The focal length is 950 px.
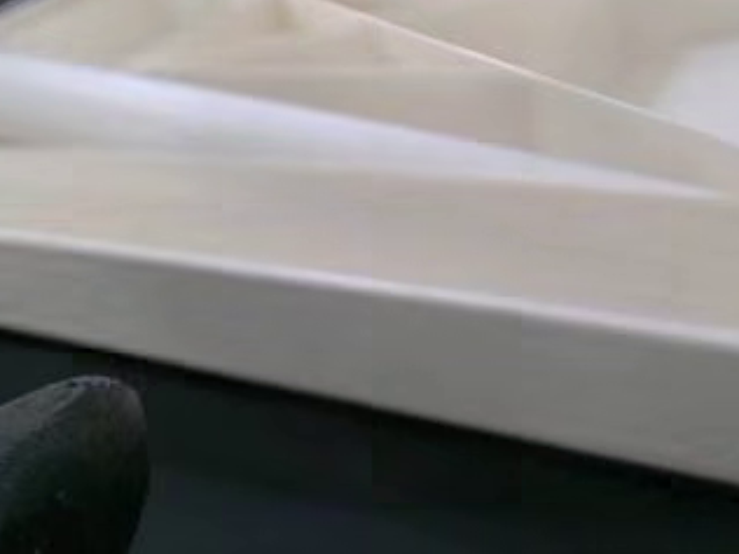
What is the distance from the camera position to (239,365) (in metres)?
0.23

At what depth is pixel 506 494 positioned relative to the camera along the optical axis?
0.625 ft

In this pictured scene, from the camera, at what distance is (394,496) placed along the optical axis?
0.20 metres

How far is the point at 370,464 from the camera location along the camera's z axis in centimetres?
20.7

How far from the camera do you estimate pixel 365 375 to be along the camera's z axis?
0.21 metres

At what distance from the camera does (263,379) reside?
23.1 centimetres
